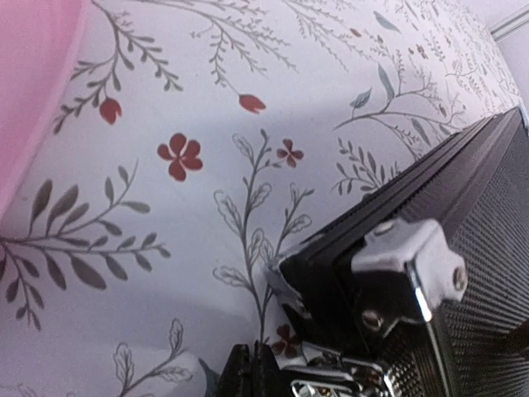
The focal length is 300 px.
**Question:** In gripper-forward terms, how far away is the pink saucer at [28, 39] from the tips?
[1] 2 cm [2] 3 cm
**Answer:** [2] 3 cm

**Question:** What lateral correction lines the TCP up with the pink saucer?
[1] right 8 cm [2] left 8 cm
**Answer:** [2] left 8 cm

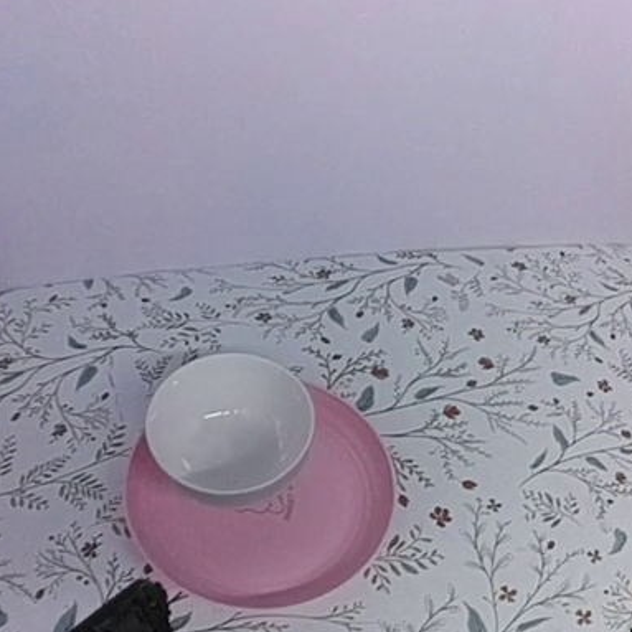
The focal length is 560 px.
**Question:** In gripper-forward terms, how far away is the pink saucer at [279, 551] from the tips?
[1] 5 cm [2] 8 cm [3] 20 cm [4] 13 cm
**Answer:** [3] 20 cm

**Question:** What lateral correction lines the TCP up with the pink saucer?
[1] left 9 cm [2] right 9 cm
**Answer:** [1] left 9 cm

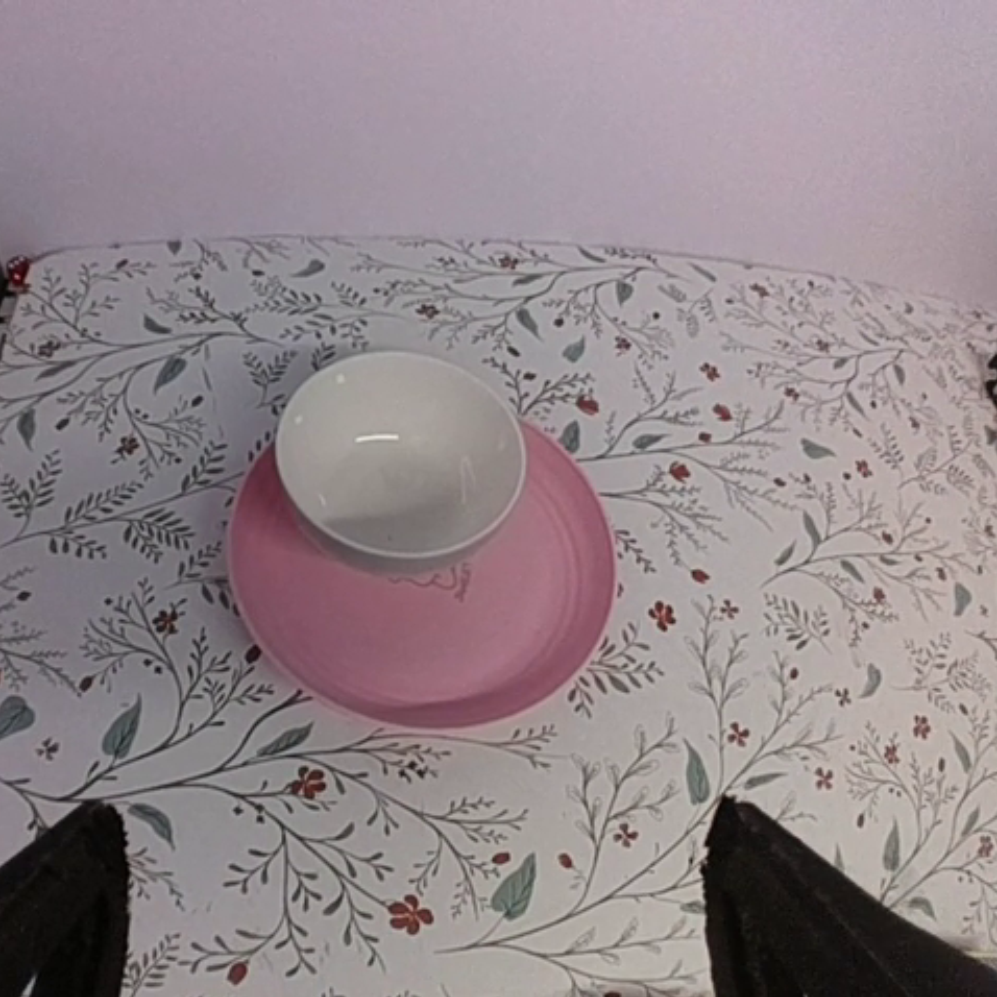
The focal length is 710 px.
**Question:** In gripper-forward terms, how far away is the pink saucer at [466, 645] from the tips?
[1] 45 cm [2] 22 cm
**Answer:** [2] 22 cm

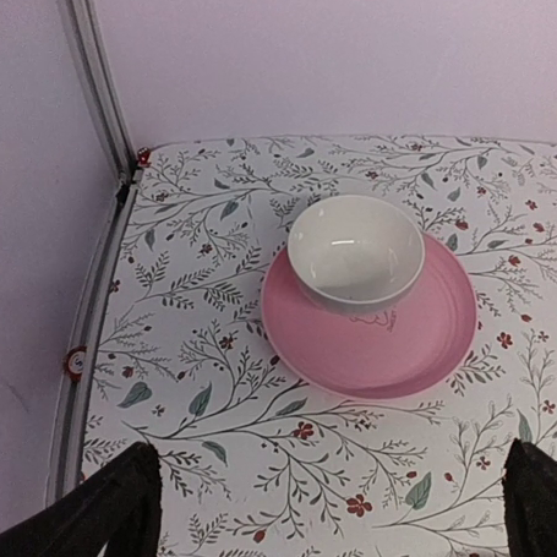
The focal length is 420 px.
**Question:** In gripper-forward terms, how far away is the white cup from the tips?
[1] 59 cm [2] 15 cm [3] 117 cm [4] 30 cm
**Answer:** [4] 30 cm

